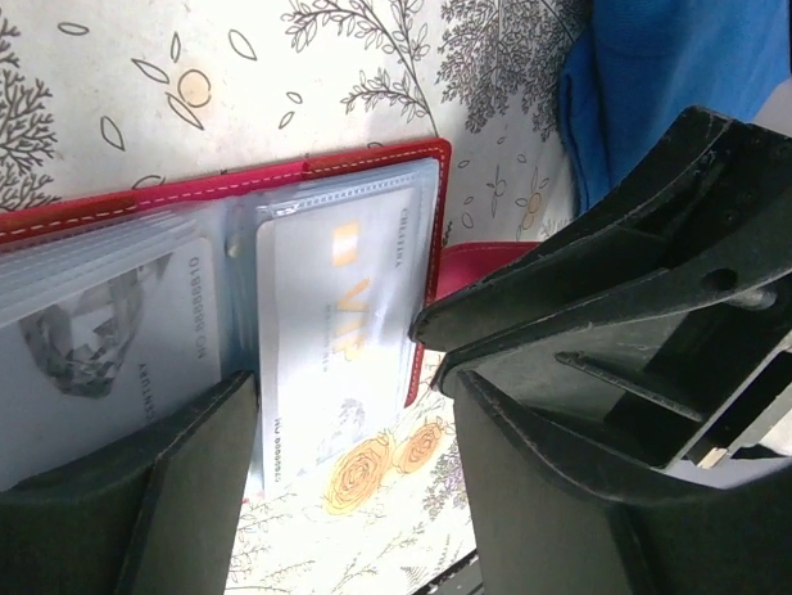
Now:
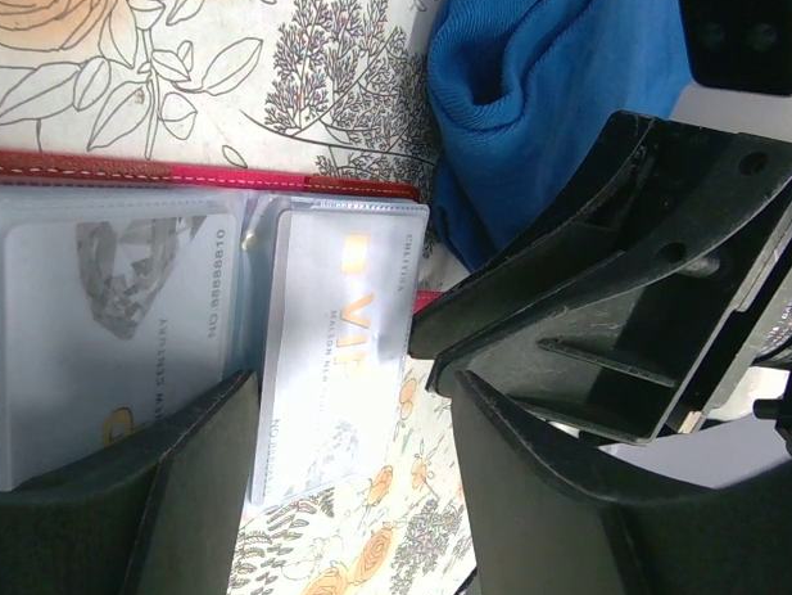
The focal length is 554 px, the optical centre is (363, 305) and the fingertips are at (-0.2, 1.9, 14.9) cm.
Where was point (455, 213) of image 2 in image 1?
[583, 92]
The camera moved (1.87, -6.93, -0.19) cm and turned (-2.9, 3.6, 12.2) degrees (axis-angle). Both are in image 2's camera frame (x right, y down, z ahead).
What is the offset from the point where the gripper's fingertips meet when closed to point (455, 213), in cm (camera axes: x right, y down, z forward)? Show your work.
Same point in image 1: (583, 92)
Lens distortion: small
Corrected for the turn = (583, 92) rotated by (2.9, -3.6, -12.2) degrees = (496, 25)
Disparity in y = 25 - 213 = -188 px
Pixels from centre = 25 - 305 = -280 px
Depth = (focal length · move down - pixels from centre · move ahead) / disparity = (554 · (-6.93) - (-280) · (-0.19)) / (-188) = (-3839.22 - 53.2) / (-188) = -3892.42 / (-188) = 20.7 cm
Right of the camera = (x - centre x) · depth / focal length = (455 - 363) · 20.7 / 554 = 3.4 cm
Down from the camera = (y - centre y) · depth / focal length = (213 - 305) · 20.7 / 554 = -3.4 cm
Offset = (right, down, depth) - fingertips = (3.4, -3.4, 20.7) - (-0.2, 1.9, 14.9) = (3.6, -5.3, 5.8) cm
Between the fingers? no
